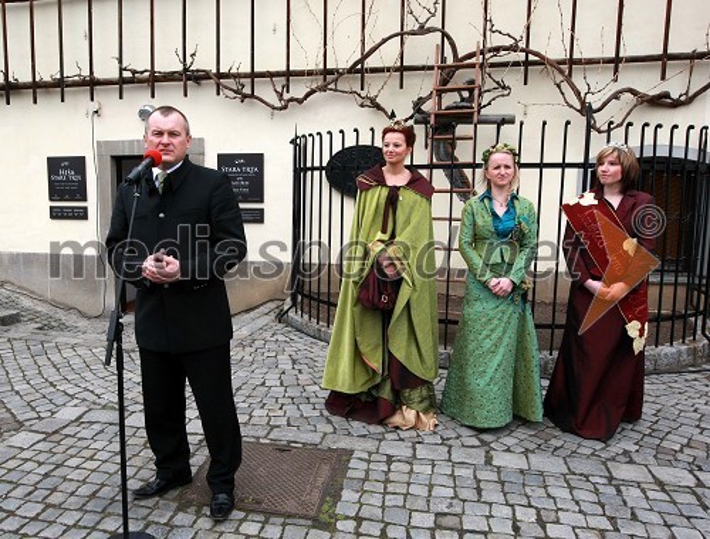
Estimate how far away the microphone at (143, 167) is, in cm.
210.0
